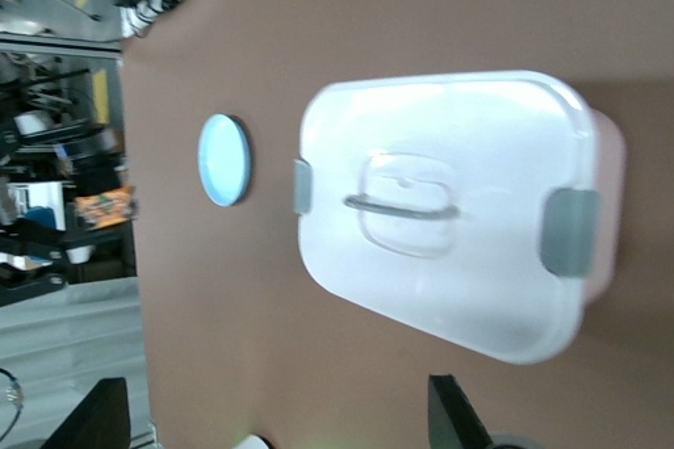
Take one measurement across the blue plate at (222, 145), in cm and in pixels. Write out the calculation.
Physical size ≈ 18.2 cm
Edge pixels: (224, 116), (224, 205)
Size in the image = 205 - 116 = 89 px
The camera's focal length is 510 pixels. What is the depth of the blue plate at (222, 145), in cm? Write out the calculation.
Depth = focal length * physical size / size in the image = 510 * 18.2 / 89 = 104.3 cm
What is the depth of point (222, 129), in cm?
103.0
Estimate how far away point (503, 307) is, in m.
0.413
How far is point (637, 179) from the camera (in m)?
0.466
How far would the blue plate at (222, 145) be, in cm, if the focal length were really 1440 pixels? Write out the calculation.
Depth = focal length * physical size / size in the image = 1440 * 18.2 / 89 = 294.5 cm
